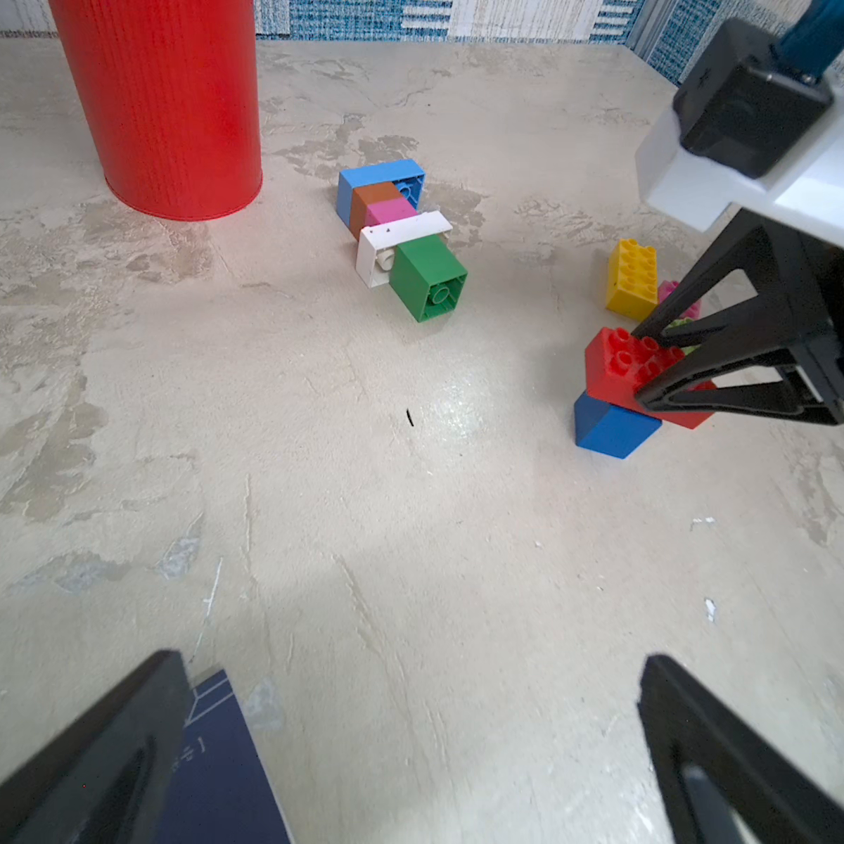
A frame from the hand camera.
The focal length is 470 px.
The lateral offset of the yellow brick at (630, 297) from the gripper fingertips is 6.1 inches right.
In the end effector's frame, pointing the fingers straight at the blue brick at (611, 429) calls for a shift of 4.3 inches right and 1.7 inches down.
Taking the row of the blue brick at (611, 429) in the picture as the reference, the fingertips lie below it.
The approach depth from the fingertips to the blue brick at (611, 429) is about 6.9 inches.
